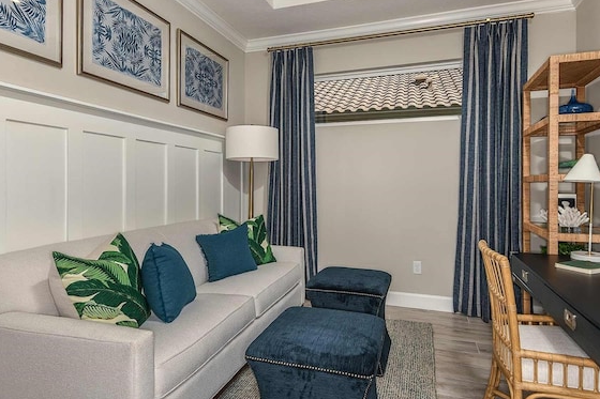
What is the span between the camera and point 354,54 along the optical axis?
3611 mm

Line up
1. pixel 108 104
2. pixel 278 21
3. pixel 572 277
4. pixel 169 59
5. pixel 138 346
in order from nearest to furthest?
pixel 138 346, pixel 572 277, pixel 108 104, pixel 169 59, pixel 278 21

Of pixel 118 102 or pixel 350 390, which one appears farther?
pixel 118 102

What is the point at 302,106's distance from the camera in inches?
144

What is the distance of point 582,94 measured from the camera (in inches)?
108

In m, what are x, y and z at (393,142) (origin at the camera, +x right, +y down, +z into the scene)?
(0.90, -0.55, 3.52)

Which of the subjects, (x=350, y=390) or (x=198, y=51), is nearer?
(x=350, y=390)

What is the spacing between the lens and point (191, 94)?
3.09 m

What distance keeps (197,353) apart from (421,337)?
1792 mm

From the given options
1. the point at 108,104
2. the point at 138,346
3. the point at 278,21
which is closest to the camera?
the point at 138,346

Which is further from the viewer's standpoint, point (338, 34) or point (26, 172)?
point (338, 34)

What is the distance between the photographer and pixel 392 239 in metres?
3.56

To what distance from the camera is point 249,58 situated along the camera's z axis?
3.97 meters

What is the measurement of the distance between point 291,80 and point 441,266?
7.58 feet

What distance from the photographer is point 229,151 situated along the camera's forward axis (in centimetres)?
327

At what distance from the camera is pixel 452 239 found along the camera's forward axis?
3366mm

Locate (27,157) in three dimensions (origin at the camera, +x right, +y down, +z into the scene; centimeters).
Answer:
(-131, -20, 178)

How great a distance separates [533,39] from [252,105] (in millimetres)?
2680

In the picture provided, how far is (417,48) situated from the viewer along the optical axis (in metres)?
3.40

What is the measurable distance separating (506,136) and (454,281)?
51.9 inches

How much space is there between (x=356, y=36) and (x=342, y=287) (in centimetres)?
237

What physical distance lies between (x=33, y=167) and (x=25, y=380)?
972mm

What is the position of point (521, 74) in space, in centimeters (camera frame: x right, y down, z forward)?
(181, -103, 298)
